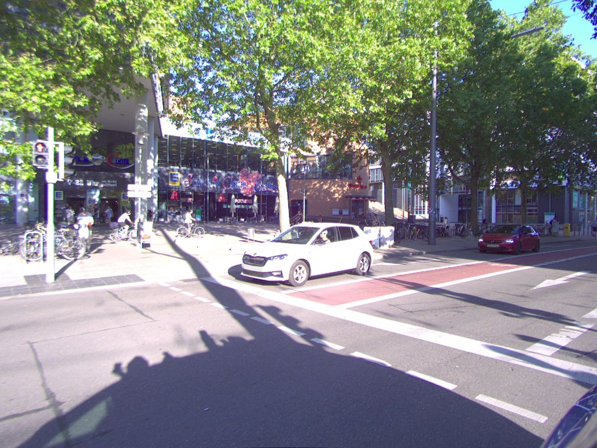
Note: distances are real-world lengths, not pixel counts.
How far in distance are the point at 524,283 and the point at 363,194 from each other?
139 feet

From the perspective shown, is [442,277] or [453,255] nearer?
[442,277]

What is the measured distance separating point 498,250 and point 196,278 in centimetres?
1504

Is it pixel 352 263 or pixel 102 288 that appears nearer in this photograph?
pixel 102 288

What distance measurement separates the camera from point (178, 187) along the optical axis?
42.1m

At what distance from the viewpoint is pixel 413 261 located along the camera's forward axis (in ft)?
45.1

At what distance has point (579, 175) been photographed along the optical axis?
39.5 meters

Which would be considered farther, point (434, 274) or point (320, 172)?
point (320, 172)

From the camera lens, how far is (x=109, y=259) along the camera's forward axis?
12.0 m

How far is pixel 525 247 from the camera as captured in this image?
1802 centimetres

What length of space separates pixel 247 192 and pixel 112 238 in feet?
88.8

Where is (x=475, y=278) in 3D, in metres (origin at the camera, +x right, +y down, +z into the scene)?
(4.53, 1.34, 9.62)

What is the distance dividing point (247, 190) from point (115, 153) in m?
17.5

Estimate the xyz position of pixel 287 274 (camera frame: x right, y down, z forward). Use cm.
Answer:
(-25, 110, 845)

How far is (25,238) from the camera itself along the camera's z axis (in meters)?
11.2

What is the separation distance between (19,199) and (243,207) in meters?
23.9

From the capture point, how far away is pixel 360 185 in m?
51.9

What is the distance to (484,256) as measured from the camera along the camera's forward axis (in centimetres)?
1547

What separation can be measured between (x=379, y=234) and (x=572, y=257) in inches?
301

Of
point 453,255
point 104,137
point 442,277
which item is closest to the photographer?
point 442,277

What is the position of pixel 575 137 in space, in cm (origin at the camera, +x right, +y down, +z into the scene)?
(2045, -614, 2785)

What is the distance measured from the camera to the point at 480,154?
102 ft

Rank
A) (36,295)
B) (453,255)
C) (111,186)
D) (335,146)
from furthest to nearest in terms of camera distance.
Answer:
(111,186) > (335,146) > (453,255) > (36,295)
